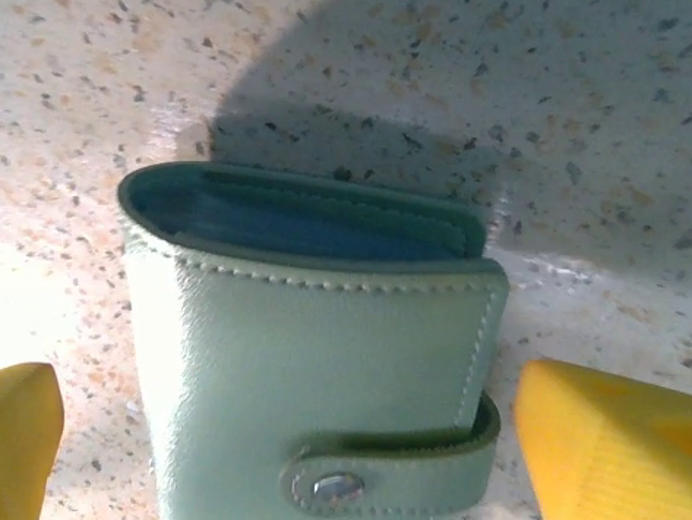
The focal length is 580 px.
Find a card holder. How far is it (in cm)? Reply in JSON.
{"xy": [316, 315], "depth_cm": 9.5}
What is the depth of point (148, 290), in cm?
10.2
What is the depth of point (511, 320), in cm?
11.8
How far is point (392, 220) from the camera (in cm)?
11.0
